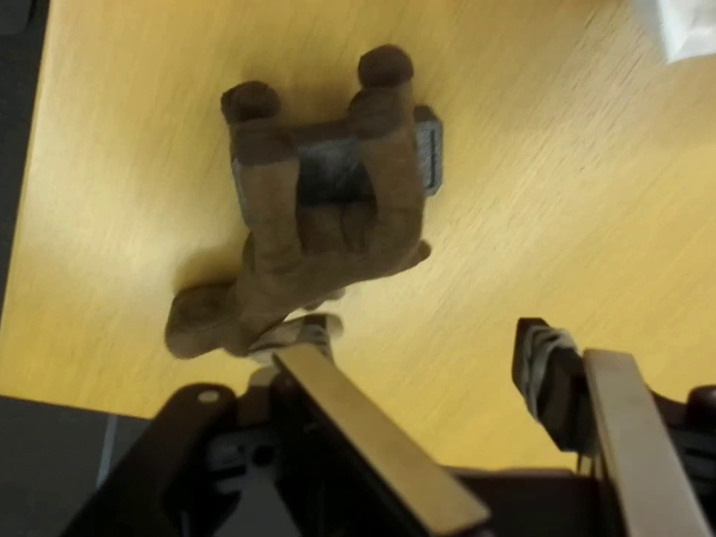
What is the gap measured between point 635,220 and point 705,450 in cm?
36.7

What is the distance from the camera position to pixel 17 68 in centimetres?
110.9

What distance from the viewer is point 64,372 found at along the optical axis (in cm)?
41.4

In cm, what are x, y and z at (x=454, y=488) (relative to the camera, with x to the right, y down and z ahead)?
(1.4, 3.1, 7.9)

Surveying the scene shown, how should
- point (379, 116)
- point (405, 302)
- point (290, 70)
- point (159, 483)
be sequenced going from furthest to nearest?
point (405, 302)
point (290, 70)
point (379, 116)
point (159, 483)

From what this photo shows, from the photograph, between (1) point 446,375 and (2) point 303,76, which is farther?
(1) point 446,375

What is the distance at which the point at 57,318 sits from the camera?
0.385 metres

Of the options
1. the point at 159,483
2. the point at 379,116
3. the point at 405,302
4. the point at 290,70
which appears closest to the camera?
the point at 159,483

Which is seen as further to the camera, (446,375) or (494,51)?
(446,375)

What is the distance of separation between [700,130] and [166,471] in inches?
17.47

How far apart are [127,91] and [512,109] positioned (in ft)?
0.788

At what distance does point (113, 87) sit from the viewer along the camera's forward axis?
1.008 ft

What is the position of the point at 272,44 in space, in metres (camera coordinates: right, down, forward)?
(-0.049, -0.128, 0.312)

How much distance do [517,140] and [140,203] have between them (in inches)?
10.07

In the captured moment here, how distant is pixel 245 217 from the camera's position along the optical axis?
29.4cm

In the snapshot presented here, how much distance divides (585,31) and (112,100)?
0.288 meters

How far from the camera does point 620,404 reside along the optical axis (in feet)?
0.372

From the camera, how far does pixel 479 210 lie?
1.334 feet

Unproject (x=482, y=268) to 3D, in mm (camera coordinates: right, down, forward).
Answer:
(98, 0, 439)

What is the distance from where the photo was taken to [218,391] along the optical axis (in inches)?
4.29

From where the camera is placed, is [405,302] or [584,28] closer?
[584,28]

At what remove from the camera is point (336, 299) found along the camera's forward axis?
0.420 m

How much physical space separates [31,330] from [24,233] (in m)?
0.083
